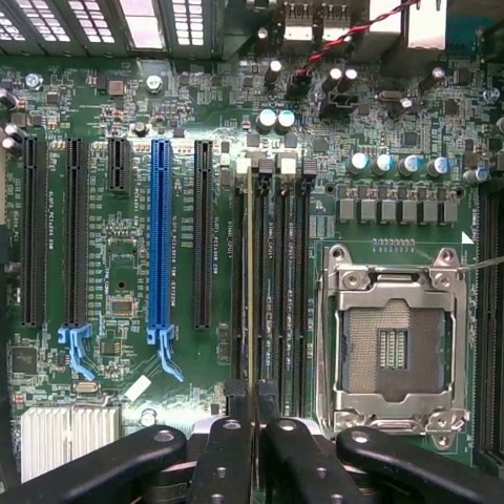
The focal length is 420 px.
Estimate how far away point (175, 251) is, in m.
0.20
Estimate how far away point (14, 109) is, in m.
0.20
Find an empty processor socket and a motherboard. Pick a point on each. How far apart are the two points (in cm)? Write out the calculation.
Empty processor socket: pixel (396, 347), depth ≈ 20.6 cm
Motherboard: pixel (131, 127), depth ≈ 20.4 cm
Gap in the image plane ≈ 17.1 cm
Depth gap = 20.6 − 20.4 = 0.2 cm
Straight-line distance = √(gap in the image plane² + depth gap²) = √(17.1² + 0.2²) = 17.1 cm
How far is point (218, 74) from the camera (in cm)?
20.5
